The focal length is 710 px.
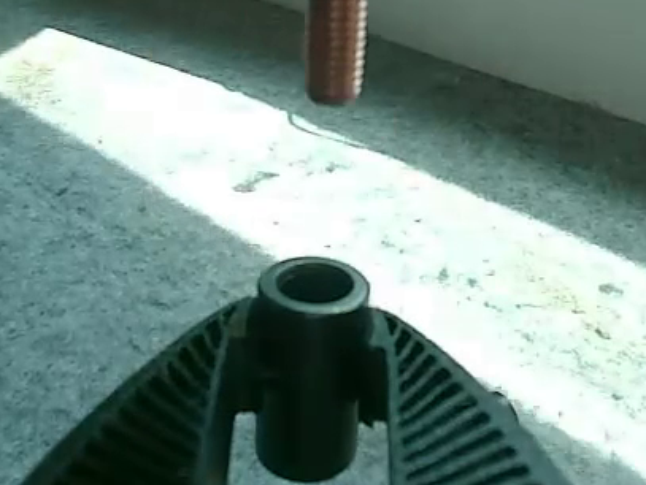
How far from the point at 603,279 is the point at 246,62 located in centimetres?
29.9

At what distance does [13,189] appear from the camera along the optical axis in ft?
1.24

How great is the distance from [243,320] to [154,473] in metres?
0.03

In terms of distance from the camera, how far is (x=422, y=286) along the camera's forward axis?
325 millimetres

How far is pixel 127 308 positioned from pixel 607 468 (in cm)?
19.6

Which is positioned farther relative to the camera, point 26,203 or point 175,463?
point 26,203

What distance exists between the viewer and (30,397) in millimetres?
272

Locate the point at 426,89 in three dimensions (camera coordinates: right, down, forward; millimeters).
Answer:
(71, -106, 486)

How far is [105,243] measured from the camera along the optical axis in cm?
34.4

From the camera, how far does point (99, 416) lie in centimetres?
9.5

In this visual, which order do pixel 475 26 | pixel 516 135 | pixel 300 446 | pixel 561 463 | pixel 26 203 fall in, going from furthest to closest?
pixel 475 26
pixel 516 135
pixel 26 203
pixel 561 463
pixel 300 446

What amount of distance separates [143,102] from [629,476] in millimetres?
347

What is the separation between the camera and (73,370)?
0.28 metres

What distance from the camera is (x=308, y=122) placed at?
442 mm

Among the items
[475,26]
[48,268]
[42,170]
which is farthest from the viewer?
[475,26]

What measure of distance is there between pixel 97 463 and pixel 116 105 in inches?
15.63

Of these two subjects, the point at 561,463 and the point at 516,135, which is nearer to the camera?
the point at 561,463

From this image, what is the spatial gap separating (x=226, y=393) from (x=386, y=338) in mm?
27

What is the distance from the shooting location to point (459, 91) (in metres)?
0.48

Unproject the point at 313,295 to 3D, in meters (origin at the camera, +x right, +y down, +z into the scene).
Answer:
(-0.002, 0.009, 0.127)

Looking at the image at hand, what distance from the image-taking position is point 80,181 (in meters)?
0.38

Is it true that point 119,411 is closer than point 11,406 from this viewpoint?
Yes

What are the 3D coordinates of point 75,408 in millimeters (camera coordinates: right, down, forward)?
(-89, 59, 268)
